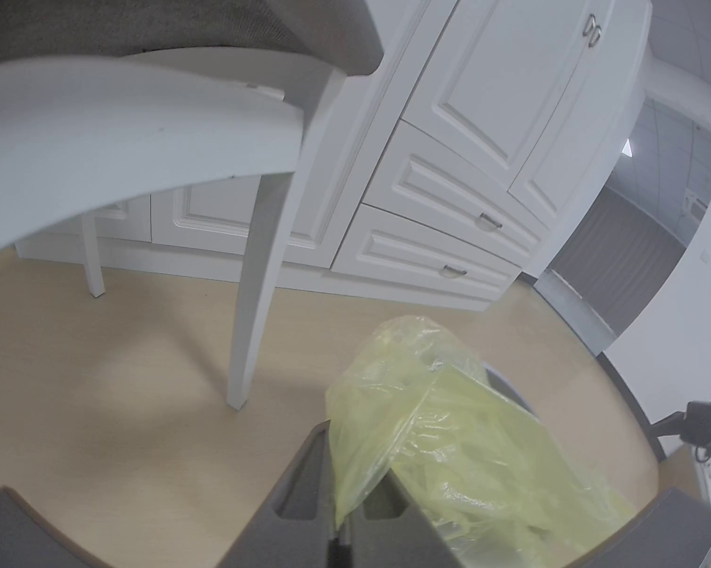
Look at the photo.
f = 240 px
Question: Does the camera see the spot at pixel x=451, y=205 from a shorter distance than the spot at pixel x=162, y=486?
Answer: no

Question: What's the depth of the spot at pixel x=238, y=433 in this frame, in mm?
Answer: 288 mm

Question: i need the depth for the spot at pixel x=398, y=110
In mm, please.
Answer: 396 mm

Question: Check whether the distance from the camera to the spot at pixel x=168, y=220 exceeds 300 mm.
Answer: yes

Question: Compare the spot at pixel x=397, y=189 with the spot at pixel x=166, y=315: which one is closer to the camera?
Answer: the spot at pixel x=166, y=315

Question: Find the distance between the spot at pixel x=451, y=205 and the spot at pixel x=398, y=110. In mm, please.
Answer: 270 mm

